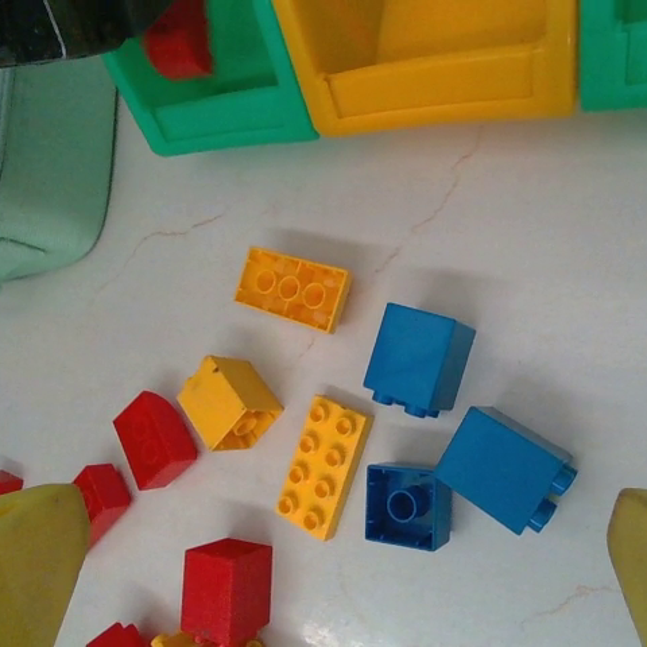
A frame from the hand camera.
The blue lego located at [422, 347] sits toward which compass direction, west or east, if this photo was taken with the camera level and looking north?
east
Does the left half of the photo contain more or less of the blue lego located at [422, 347] than the right half?
less
